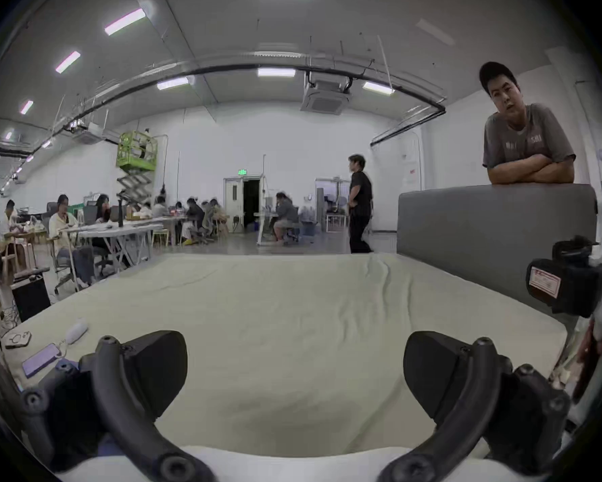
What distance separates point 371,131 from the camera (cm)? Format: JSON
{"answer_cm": 693.1}
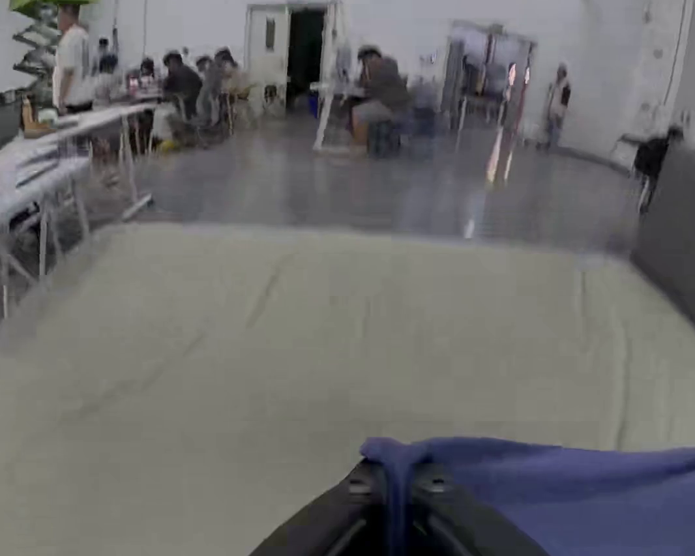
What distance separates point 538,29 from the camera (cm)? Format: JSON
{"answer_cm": 515.7}
